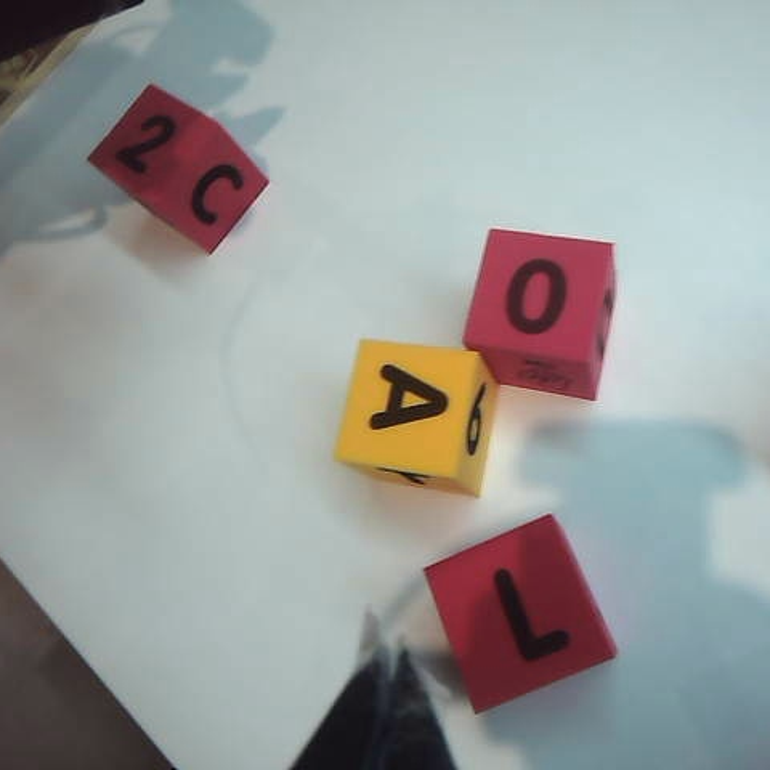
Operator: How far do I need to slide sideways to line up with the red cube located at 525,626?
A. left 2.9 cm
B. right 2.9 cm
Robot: B
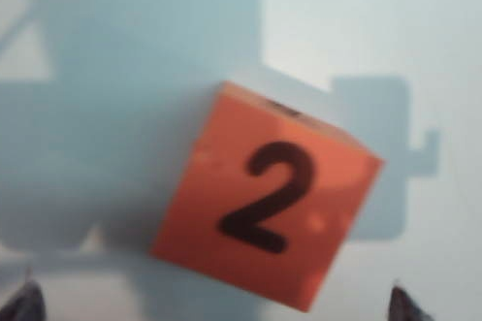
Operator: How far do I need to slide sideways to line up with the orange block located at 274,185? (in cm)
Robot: Right 1.4 cm.
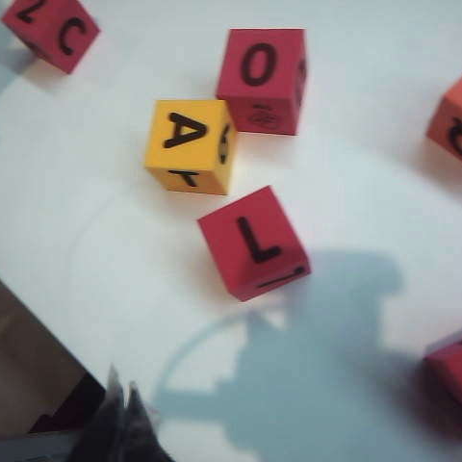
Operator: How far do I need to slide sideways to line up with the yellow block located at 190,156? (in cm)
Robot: Right 2.0 cm.
